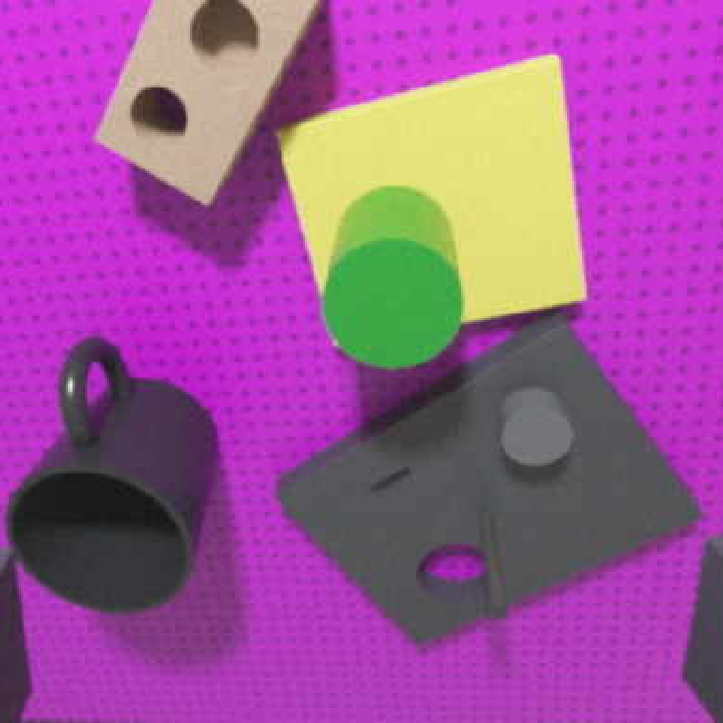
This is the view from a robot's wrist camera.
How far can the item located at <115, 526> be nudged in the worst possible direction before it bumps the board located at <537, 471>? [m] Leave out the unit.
0.03

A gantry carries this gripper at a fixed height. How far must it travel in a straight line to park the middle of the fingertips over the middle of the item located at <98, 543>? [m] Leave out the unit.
0.16

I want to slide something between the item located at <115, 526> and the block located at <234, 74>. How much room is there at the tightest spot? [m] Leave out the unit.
0.07

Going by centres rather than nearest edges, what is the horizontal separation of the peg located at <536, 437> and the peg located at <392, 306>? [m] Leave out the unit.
0.09

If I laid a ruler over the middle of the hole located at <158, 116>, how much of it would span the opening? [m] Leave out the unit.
0.02

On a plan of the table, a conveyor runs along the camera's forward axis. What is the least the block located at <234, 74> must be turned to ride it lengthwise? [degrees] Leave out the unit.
27

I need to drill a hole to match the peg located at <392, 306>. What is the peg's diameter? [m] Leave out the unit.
0.04

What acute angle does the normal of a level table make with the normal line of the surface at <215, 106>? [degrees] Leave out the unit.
0

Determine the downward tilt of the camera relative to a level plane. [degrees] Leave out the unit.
61

